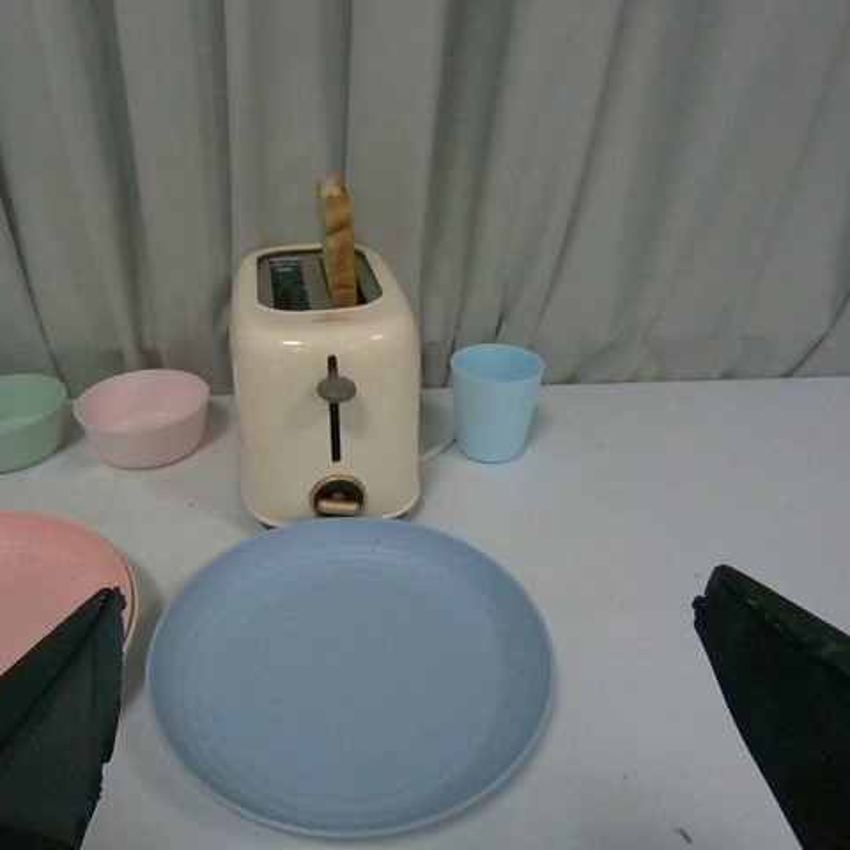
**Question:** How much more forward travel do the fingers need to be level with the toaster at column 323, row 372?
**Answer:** Projected onto the approach axis, the distance from the fingertips to the toaster at column 323, row 372 comes to 33.2 centimetres.

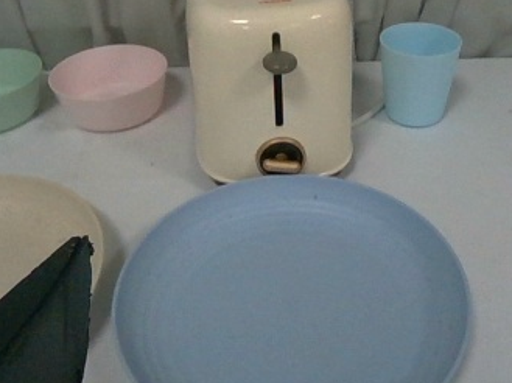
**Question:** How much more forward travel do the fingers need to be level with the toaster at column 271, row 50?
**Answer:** Projected onto the approach axis, the distance from the fingertips to the toaster at column 271, row 50 comes to 33.1 centimetres.

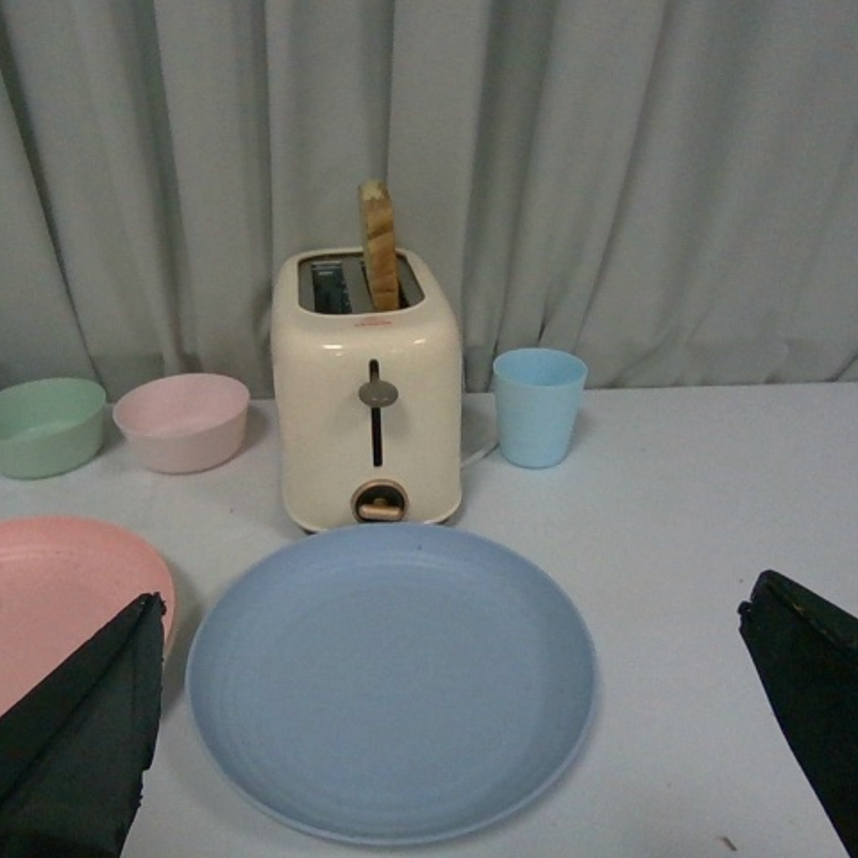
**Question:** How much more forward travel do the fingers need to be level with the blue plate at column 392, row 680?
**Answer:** Projected onto the approach axis, the distance from the fingertips to the blue plate at column 392, row 680 comes to 20.8 centimetres.

